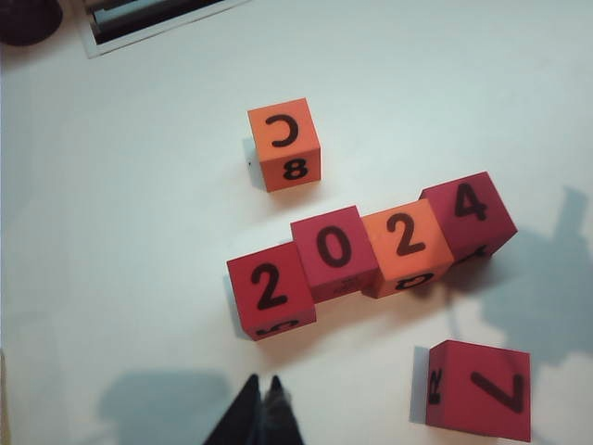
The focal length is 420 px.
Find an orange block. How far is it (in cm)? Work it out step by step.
Position in the image: (287, 143)
Endpoints: (277, 104), (296, 185)
Span in the image = √((296 − 277)² + (185 − 104)²) = 83 px
Real span ≈ 6.9 cm
Distance = focal length × real span ÷ span in the image = 420 × 6.9 ÷ 83 = 34.9 cm
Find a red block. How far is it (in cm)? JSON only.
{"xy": [478, 384], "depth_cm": 25.7}
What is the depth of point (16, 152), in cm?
40.5
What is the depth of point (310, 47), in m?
0.44
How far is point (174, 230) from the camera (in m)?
0.36
